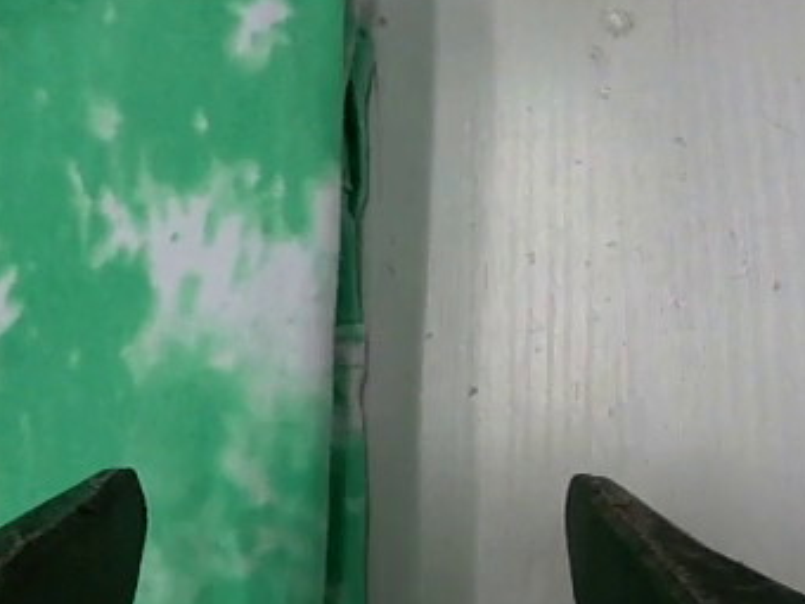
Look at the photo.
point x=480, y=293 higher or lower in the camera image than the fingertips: higher
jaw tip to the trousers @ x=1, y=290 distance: 11.0 cm
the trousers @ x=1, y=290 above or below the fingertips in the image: above
